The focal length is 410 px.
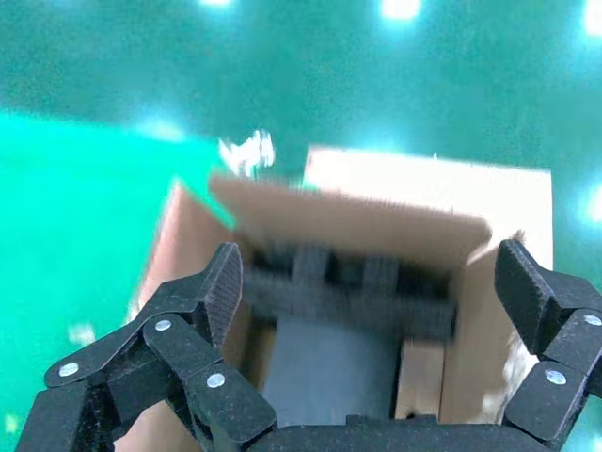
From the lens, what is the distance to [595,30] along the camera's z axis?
48.1 cm

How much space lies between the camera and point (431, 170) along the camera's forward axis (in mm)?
479

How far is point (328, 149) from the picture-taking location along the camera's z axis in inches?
19.74

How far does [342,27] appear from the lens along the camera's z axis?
1.725 ft

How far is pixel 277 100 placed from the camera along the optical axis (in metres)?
0.521

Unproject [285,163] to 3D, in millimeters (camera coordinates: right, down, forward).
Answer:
(-18, -76, 505)

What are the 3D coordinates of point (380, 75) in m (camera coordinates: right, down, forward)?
(0.100, -0.188, 0.509)

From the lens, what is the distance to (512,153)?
46.9 centimetres

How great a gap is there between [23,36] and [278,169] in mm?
394

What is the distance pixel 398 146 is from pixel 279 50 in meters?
0.198

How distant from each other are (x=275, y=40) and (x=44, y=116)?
0.310 metres

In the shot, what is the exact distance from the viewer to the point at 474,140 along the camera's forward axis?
1.568ft

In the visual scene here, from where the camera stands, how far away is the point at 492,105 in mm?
482

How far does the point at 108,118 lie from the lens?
0.547 meters

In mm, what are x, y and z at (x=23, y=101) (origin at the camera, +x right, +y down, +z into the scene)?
(-357, -161, 567)

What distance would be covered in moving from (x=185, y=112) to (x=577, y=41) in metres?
0.501

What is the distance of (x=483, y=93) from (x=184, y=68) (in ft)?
1.243

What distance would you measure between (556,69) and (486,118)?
0.363 feet
